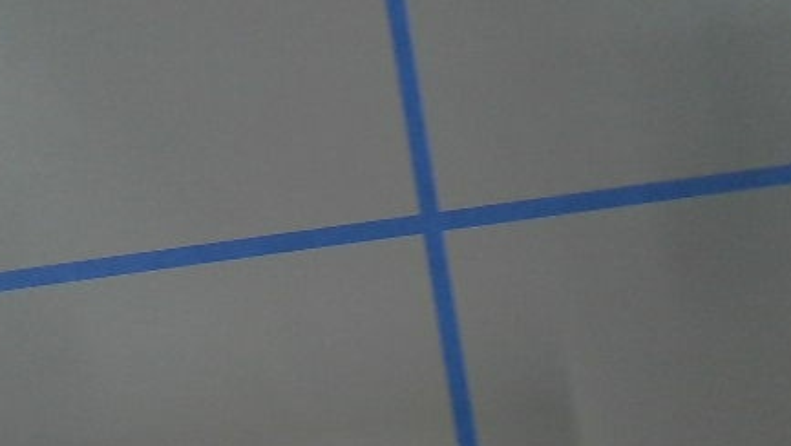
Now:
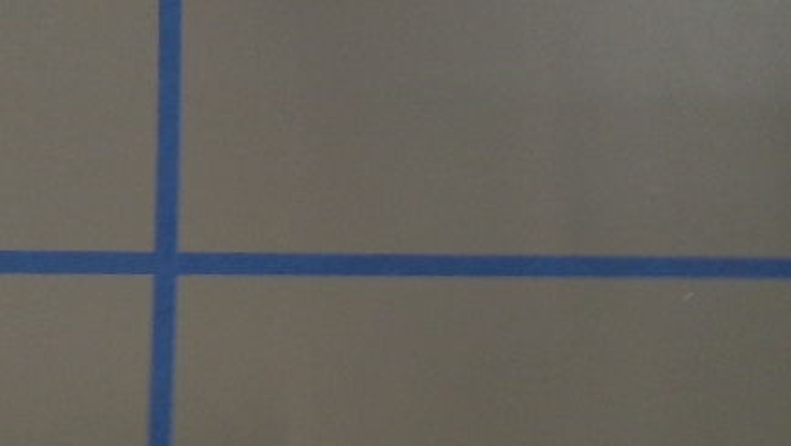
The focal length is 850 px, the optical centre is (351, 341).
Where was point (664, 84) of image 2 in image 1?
out of view
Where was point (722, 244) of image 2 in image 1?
out of view
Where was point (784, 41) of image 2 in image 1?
out of view
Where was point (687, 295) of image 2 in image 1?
out of view
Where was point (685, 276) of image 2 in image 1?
out of view
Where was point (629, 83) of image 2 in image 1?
out of view
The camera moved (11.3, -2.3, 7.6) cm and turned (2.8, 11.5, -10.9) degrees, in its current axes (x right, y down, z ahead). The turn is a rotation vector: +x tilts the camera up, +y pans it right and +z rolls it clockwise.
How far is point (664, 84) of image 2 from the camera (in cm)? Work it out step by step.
Same point in image 1: out of view, so can't triangulate
Depth ~ 41.0 cm
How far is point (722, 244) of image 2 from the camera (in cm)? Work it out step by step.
Same point in image 1: out of view, so can't triangulate
Depth ~ 40.7 cm
